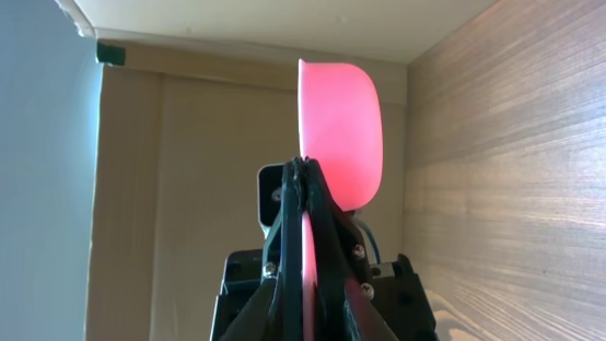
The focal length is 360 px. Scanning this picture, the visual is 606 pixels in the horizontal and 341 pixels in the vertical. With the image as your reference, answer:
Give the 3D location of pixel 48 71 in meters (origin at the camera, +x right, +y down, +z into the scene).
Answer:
(-1.109, -0.433, 1.549)

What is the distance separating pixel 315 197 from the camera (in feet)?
0.377

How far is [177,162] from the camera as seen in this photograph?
33.13 inches

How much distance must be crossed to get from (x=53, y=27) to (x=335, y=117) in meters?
1.887

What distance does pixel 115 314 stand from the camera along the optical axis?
83.1cm

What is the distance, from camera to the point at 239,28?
756 millimetres

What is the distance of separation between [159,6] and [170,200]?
1.386 feet

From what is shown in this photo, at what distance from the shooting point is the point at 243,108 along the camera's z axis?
2.811 feet

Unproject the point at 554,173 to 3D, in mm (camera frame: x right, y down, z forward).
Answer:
(348, 4, 480)

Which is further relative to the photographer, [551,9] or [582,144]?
[551,9]

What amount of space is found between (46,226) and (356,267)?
6.056ft

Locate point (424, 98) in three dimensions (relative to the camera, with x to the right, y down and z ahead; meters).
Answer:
(0.290, -0.170, 0.832)

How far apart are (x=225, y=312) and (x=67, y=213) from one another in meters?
1.744

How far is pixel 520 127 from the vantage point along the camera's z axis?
21.38 inches

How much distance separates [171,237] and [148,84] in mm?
362

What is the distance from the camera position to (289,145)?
87.3cm

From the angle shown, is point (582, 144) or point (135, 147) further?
point (135, 147)

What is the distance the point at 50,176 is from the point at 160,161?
1.068 meters

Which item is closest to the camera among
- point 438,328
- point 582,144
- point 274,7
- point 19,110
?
point 582,144

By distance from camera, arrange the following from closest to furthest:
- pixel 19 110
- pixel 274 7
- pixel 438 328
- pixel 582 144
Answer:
pixel 582 144 → pixel 274 7 → pixel 438 328 → pixel 19 110

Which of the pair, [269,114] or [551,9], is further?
[269,114]

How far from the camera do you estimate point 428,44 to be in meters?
0.791

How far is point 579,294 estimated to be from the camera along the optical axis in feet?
1.426
